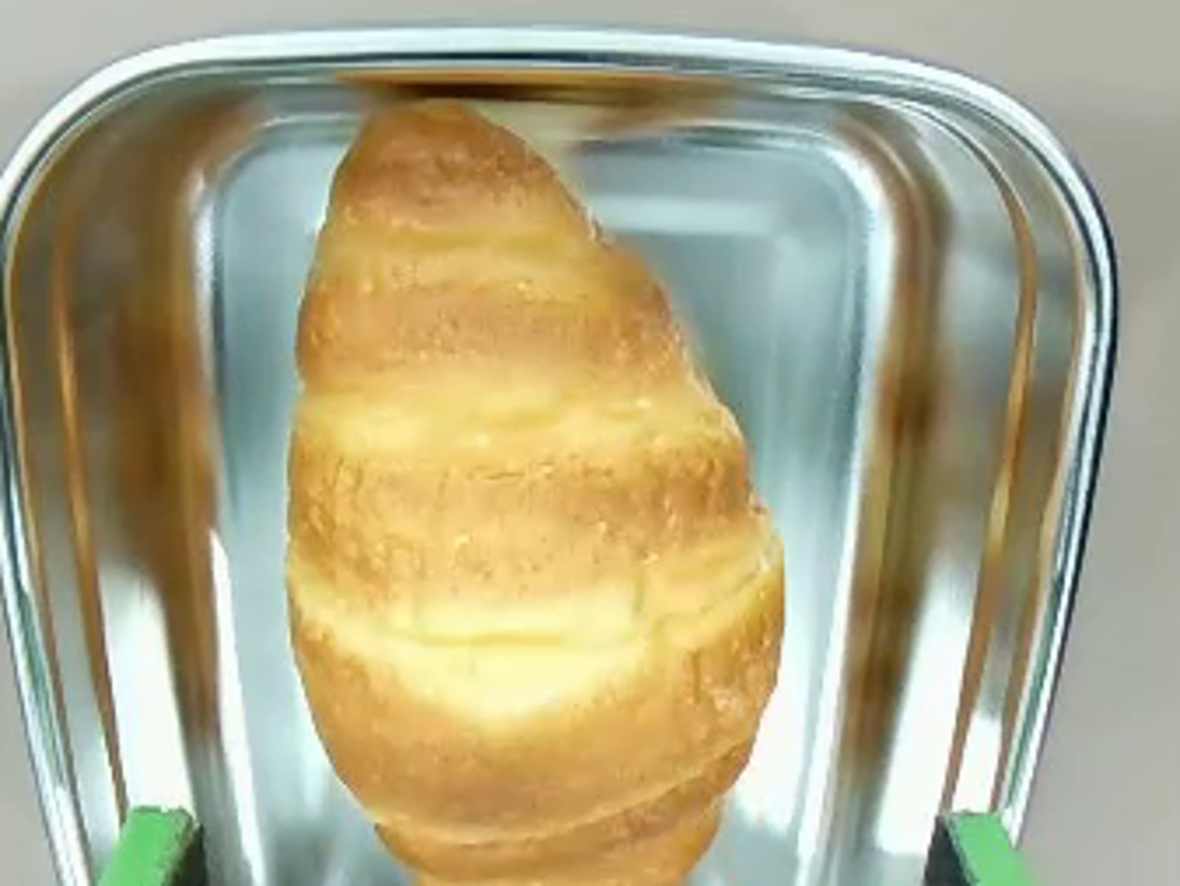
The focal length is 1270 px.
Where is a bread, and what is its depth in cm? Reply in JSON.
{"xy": [533, 544], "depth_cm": 14.9}
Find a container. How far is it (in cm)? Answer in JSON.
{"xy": [877, 239], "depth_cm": 17.6}
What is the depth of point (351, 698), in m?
0.155
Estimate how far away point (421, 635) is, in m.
0.150
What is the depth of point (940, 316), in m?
0.170
